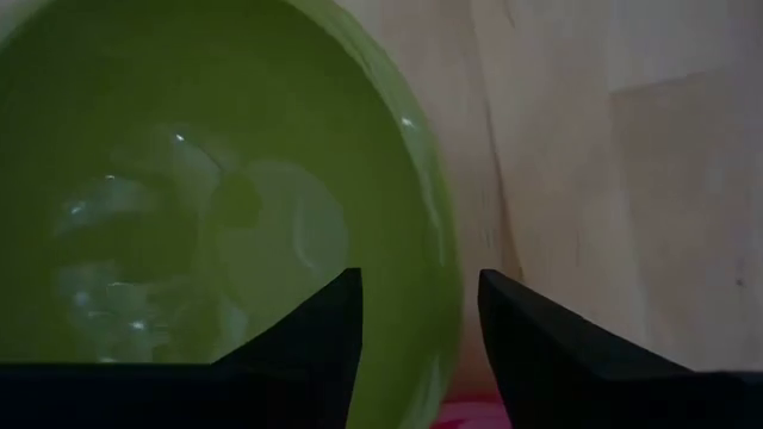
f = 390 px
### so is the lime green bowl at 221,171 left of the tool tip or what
yes

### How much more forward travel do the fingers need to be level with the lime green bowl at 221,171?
about 8.1 centimetres

